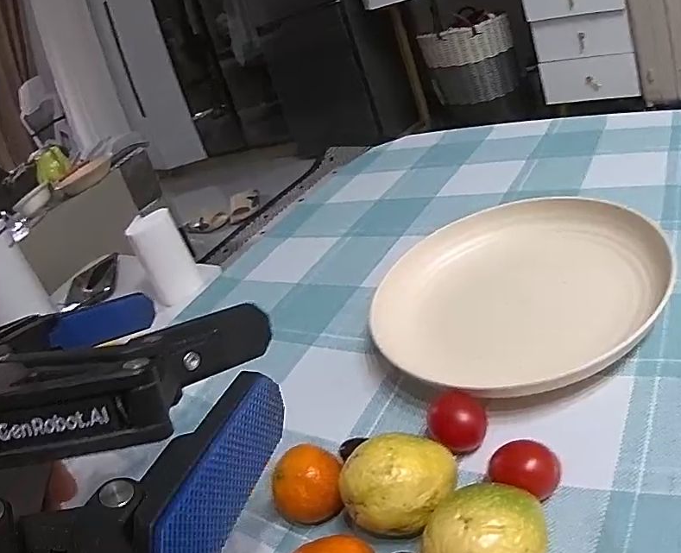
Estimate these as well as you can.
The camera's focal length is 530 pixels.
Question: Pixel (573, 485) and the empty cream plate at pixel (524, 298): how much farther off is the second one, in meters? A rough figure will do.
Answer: Around 0.12 m, I think.

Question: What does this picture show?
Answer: A gripper with blue pads reaches over a blue and white checked cloth that holds an empty cream plate, two small red tomato-like items, and some orange and yellow-green fruit.

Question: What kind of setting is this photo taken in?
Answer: It is an indoor room in what looks like a home, with furniture in the background.

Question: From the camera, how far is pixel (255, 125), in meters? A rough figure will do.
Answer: It's 2.84 m away.

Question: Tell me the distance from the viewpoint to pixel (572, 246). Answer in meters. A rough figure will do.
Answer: Estimated at 0.36 m.

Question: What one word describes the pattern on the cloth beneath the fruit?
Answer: Checkered

